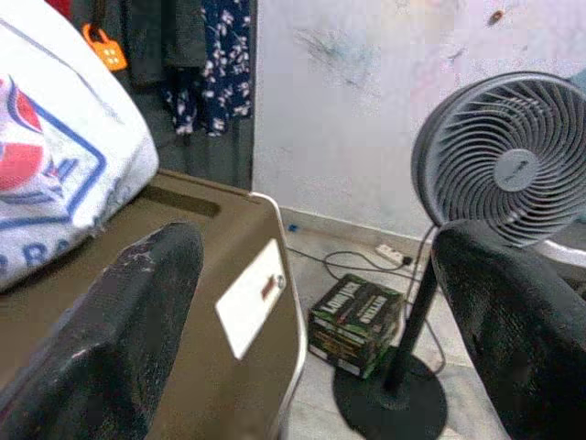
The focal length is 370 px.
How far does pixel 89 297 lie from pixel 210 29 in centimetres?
91.0

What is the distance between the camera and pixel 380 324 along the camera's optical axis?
96.4 cm

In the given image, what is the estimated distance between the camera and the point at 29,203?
0.712 ft

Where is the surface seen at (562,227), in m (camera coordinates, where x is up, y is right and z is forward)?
(-0.014, 0.414, 0.577)

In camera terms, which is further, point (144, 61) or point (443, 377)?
point (443, 377)

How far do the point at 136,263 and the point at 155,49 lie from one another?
33.62 inches

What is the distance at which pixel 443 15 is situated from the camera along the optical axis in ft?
3.694

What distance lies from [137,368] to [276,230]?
0.956 feet

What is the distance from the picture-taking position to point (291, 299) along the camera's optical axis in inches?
15.19

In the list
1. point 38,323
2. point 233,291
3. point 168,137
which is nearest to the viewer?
point 38,323

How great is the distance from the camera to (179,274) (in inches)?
3.29

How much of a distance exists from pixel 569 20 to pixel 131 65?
1.165 metres

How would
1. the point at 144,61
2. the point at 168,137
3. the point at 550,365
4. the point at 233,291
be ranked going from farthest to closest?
1. the point at 168,137
2. the point at 144,61
3. the point at 233,291
4. the point at 550,365

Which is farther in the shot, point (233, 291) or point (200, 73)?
point (200, 73)

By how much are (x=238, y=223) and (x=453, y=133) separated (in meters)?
0.376

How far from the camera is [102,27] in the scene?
0.671 metres

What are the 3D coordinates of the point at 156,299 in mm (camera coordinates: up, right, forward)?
(-15, -26, 70)

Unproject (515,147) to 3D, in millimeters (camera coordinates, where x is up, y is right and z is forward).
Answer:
(103, 318, 539)

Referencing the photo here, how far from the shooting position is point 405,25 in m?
1.165

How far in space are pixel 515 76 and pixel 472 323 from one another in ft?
1.810

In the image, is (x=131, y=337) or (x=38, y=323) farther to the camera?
(x=38, y=323)

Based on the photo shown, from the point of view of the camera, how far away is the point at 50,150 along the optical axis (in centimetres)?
23.6

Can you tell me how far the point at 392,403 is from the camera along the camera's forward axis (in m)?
0.922
